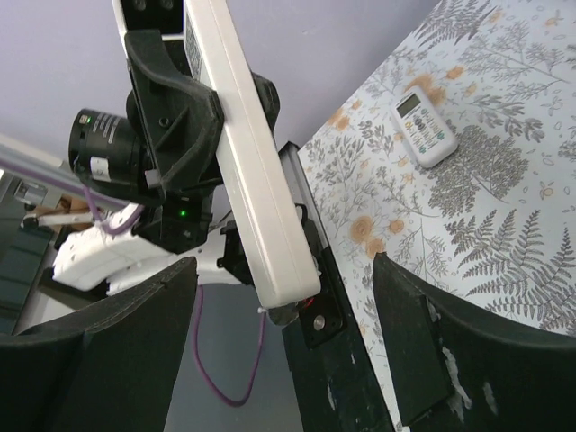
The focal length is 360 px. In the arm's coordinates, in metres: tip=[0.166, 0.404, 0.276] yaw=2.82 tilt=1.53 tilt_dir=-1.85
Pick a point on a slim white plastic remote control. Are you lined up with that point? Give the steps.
Slim white plastic remote control: at (433, 143)
Going straight down, the gripper lands at: (285, 265)
Error right in the picture ~ 0.004 m
Error up in the picture ~ 0.249 m
Picture right, in the arm's axes = (cos(yaw), sin(yaw)) = (cos(2.82), sin(2.82)) = (-0.949, 0.316)
Picture up, in the arm's axes = (-sin(yaw), cos(yaw)) = (-0.316, -0.949)
Move = error right * picture right + error up * picture up = 0.004 * (-0.949, 0.316) + 0.249 * (-0.316, -0.949) = (-0.082, -0.235) m
Goal = tip + move = (0.166, 0.404) + (-0.082, -0.235) = (0.084, 0.169) m
Distance to move = sqrt((-0.082)**2 + (-0.235)**2) = 0.249 m
Lined up (within 0.02 m)? 0.249 >= 0.02, so no
